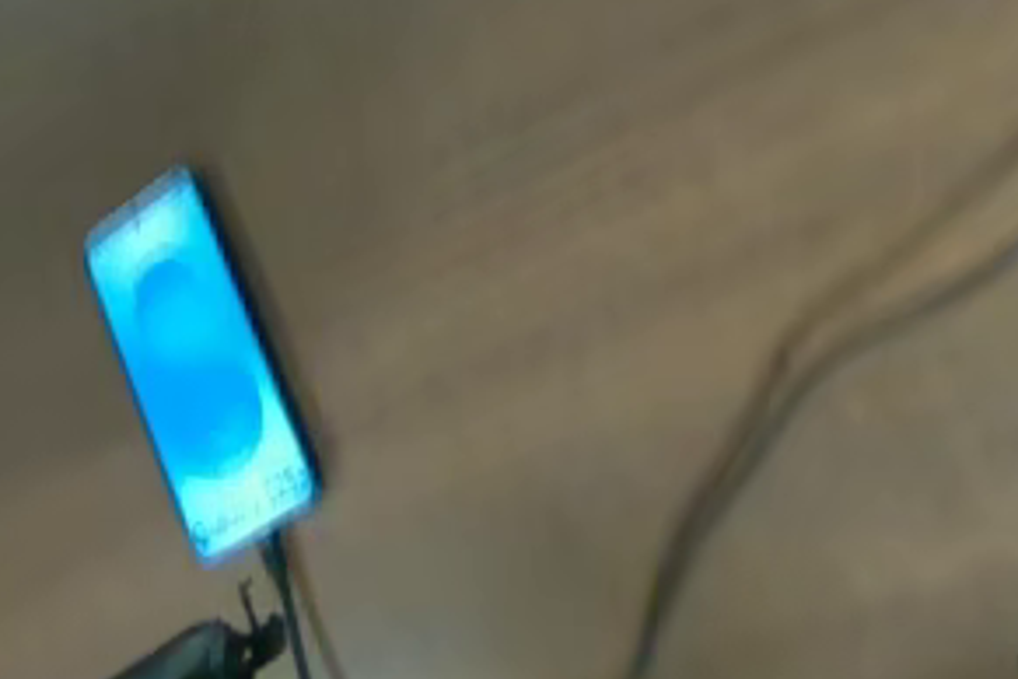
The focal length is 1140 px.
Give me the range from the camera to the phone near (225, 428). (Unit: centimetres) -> 49.2 cm from the camera.
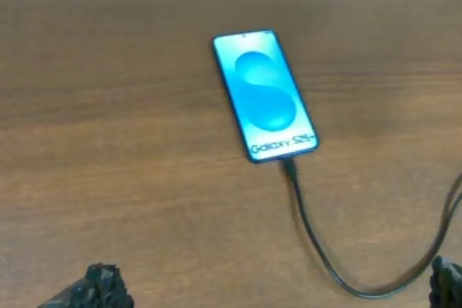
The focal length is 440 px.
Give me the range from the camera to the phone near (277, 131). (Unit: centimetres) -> 44.6 cm from the camera.
